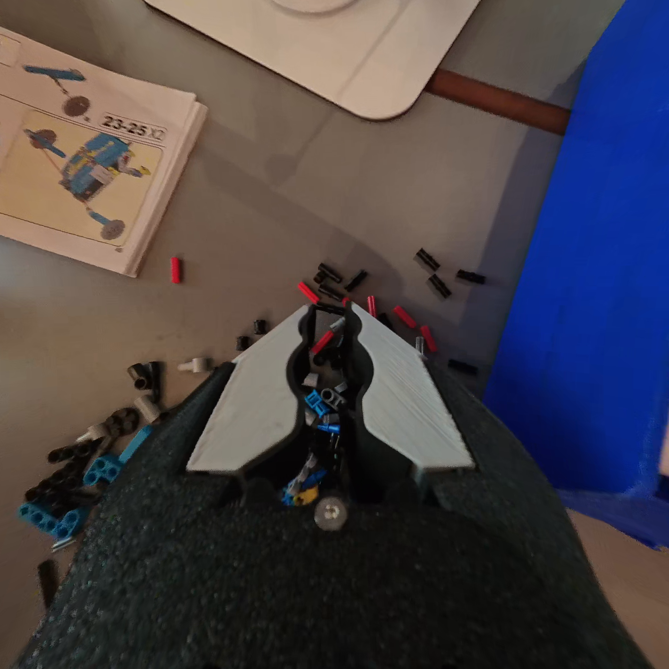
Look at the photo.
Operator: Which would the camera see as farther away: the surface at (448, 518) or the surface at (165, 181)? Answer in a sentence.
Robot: I'd go with the surface at (165, 181).
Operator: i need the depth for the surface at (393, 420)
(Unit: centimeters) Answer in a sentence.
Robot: The surface at (393, 420) sits about 7.4 centimetres away.
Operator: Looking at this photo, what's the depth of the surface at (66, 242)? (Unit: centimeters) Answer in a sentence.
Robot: It's about 17.5 centimetres away.
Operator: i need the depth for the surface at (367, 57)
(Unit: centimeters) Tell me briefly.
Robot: Roughly 19.1 centimetres from the viewpoint.
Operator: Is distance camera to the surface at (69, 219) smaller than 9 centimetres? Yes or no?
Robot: No
